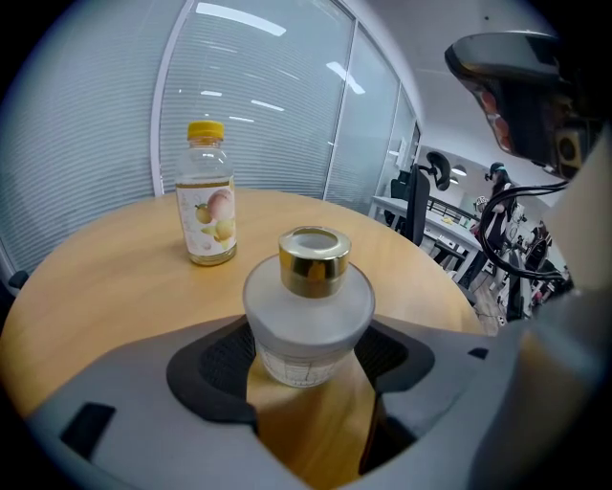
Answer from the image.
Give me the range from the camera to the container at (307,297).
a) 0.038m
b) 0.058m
b
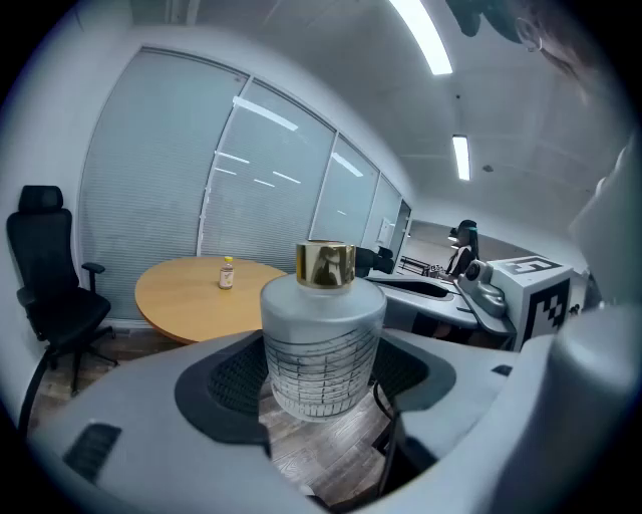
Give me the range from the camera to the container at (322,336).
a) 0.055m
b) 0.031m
a
